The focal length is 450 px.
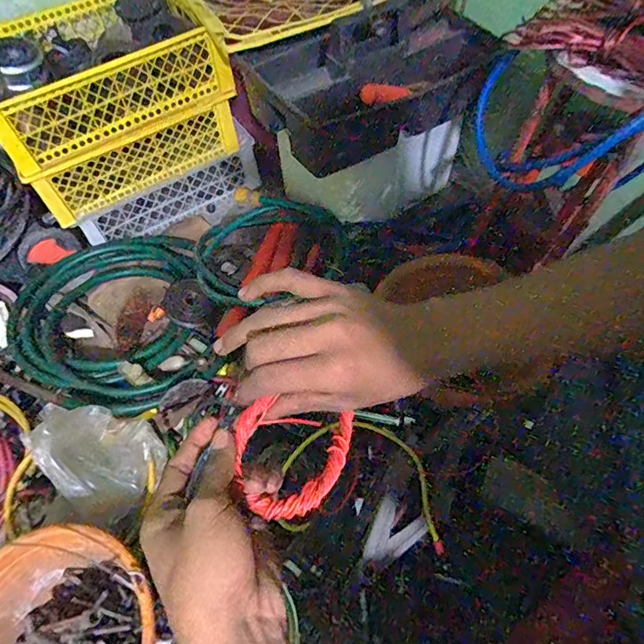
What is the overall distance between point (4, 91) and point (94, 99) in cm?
18.6

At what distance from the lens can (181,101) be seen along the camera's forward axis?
83.0cm

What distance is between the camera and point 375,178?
2.780 ft

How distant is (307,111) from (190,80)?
238 millimetres

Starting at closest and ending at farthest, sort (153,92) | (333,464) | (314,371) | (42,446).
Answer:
(314,371) < (333,464) < (42,446) < (153,92)

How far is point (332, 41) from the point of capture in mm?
685

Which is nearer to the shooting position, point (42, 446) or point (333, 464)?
point (333, 464)

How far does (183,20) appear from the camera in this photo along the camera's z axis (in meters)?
0.821

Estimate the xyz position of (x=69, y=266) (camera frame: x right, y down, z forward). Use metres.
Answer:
(-0.534, -0.117, 0.937)

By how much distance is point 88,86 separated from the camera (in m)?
0.726

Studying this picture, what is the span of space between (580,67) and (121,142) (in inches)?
29.27

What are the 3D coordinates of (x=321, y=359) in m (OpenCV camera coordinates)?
(-0.001, 0.022, 0.278)

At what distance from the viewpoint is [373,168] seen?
82.8cm

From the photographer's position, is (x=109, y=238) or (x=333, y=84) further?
(x=109, y=238)

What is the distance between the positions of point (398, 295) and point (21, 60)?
2.665 feet

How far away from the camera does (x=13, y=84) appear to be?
2.538 ft

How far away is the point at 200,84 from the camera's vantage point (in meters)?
0.825

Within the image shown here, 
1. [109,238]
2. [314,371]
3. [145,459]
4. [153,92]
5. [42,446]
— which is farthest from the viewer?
[109,238]

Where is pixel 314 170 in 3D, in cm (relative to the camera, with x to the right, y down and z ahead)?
(-1.5, -28.8, 84.6)

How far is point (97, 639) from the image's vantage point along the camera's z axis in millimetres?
548

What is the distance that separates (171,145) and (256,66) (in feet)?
0.859

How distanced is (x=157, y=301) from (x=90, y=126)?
0.343 metres
